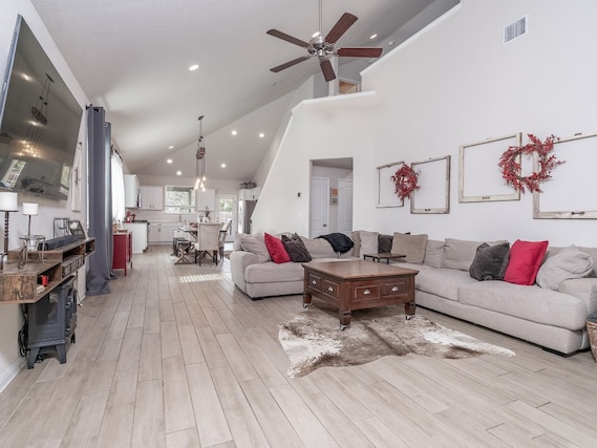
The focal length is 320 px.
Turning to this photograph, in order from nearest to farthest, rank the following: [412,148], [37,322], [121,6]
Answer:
1. [37,322]
2. [121,6]
3. [412,148]

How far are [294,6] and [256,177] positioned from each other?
9.33 meters

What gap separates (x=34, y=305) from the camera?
231cm

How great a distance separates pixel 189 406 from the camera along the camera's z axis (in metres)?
1.92

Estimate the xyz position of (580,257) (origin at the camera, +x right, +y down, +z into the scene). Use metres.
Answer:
(2.53, 0.30, 2.83)

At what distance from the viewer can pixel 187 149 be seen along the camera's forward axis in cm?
1148

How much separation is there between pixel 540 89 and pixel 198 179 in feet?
26.8

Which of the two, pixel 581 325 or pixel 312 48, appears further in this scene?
pixel 312 48

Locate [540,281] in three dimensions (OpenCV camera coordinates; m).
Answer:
(2.33, 0.56, 3.05)

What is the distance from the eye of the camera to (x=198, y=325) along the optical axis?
3.37 meters

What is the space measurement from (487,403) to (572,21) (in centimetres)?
396

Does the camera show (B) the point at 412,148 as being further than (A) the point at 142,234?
No

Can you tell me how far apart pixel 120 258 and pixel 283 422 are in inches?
216

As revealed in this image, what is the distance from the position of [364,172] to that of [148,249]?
7.88 meters

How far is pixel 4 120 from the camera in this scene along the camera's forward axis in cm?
186

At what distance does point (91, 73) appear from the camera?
3.89m

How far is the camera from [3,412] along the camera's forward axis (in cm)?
185

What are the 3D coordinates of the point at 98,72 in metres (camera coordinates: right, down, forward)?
(-2.39, -1.81, 3.90)

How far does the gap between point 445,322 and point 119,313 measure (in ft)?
12.2

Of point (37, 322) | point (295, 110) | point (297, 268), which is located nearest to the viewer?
point (37, 322)

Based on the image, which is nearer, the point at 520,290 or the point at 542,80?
the point at 520,290

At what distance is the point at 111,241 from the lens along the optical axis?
5.46 m

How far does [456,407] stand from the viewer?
6.26 feet
